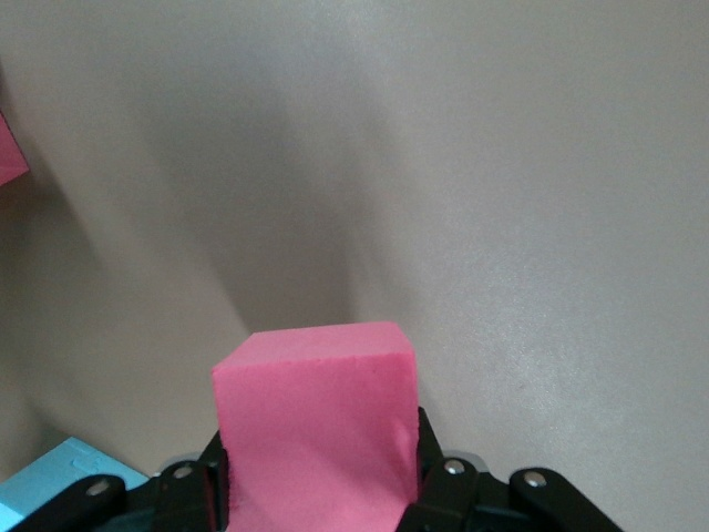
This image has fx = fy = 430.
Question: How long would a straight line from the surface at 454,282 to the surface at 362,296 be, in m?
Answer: 0.053m.

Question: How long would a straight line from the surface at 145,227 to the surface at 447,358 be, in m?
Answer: 0.194m.

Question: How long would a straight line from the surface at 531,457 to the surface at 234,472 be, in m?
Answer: 0.191m.

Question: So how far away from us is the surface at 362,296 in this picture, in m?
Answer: 0.247m.

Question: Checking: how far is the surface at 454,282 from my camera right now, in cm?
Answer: 24.1cm.

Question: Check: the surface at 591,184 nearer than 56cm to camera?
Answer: Yes.

